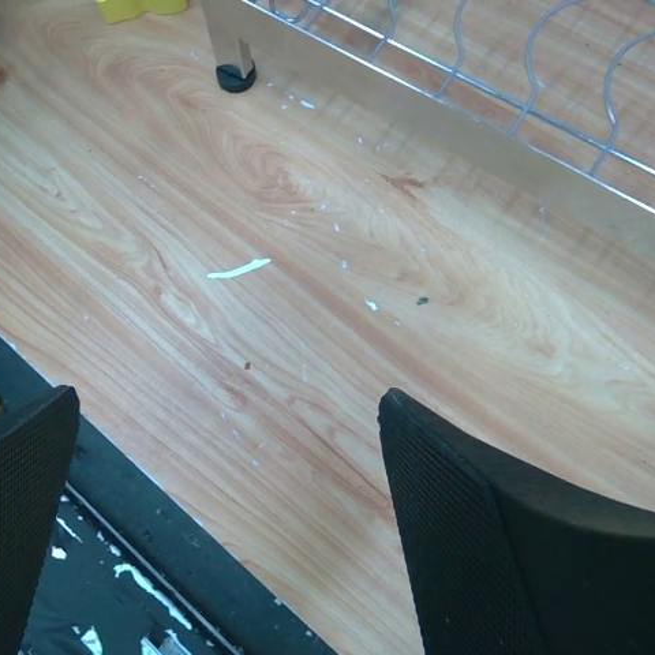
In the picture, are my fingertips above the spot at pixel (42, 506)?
yes

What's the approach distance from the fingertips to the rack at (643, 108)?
8.2 inches

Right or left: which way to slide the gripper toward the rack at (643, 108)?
right

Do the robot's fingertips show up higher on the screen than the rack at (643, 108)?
no

